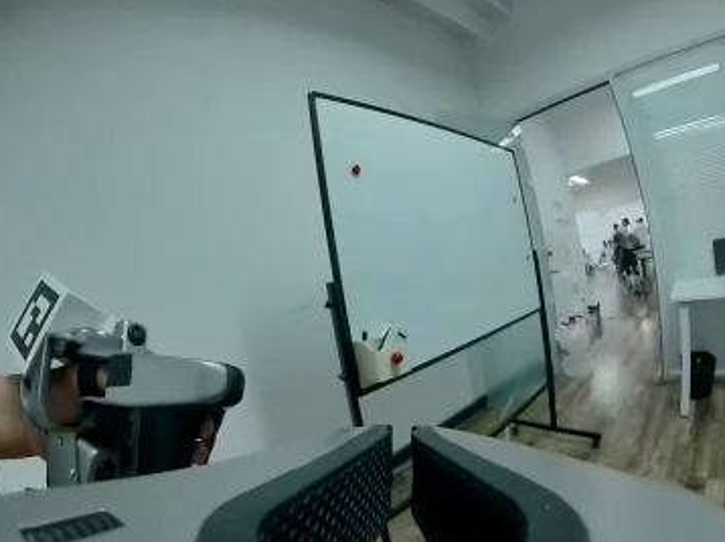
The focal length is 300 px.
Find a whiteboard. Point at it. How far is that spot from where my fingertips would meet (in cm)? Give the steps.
Where the fingertips would meet: pixel (389, 413), depth ≈ 10.7 cm
Whiteboard: pixel (430, 235), depth ≈ 109.0 cm
Ahead = object depth - fingertip depth = 109.0 - 10.7 = 98.3 cm
Right of the fingertips ≈ 8.6 cm
Down from the fingertips ≈ -17.7 cm
Distance = sqrt(ahead^2 + right^2 + down^2) = sqrt(98.3^2 + 8.6^2 + (-17.7)^2) = 100.3 cm
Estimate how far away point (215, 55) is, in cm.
126.8
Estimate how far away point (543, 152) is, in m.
2.484
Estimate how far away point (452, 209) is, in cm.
118.9
